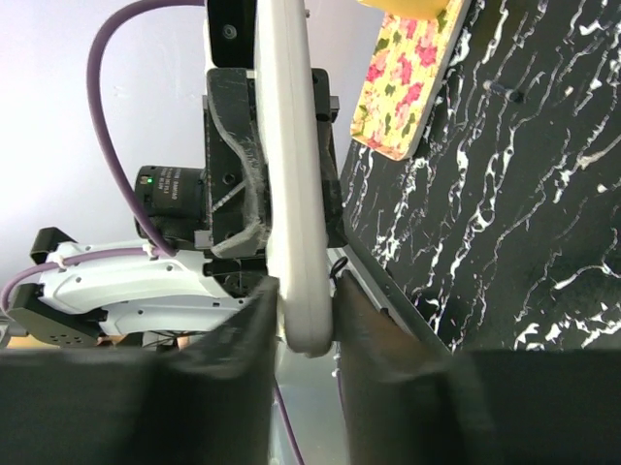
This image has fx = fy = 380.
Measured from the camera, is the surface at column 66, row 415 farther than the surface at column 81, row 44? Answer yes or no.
no
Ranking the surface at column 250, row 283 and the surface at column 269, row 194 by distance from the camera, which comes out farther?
the surface at column 250, row 283
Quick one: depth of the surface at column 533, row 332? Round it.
30 centimetres
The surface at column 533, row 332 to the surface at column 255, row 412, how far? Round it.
29 centimetres
